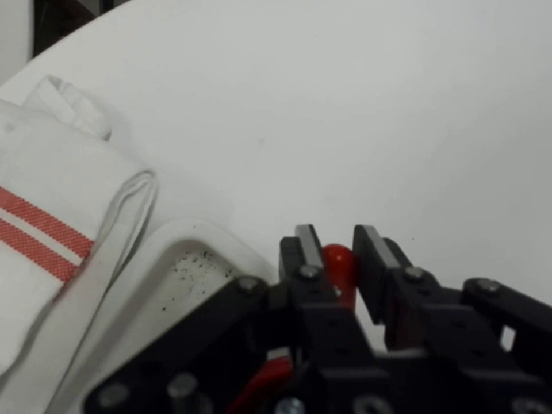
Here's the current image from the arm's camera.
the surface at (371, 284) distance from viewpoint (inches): 6.0
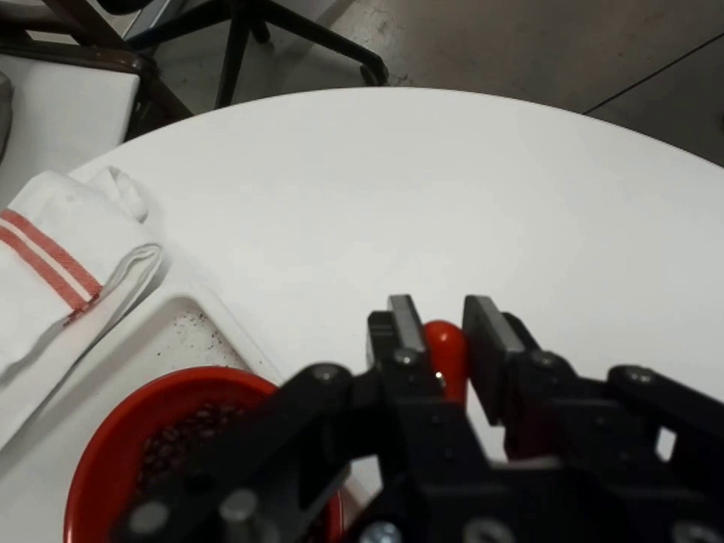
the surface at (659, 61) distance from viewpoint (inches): 49.9
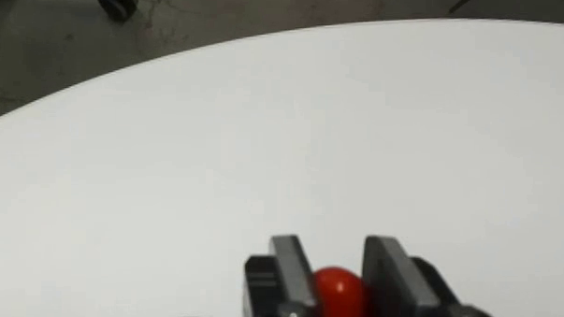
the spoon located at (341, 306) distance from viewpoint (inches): 6.3
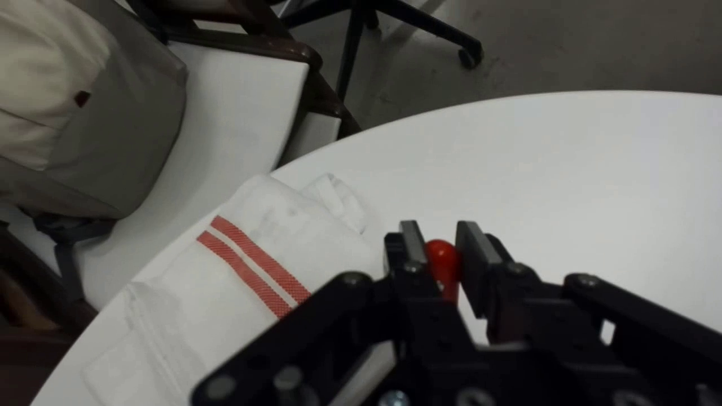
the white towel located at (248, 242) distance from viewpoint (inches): 11.2
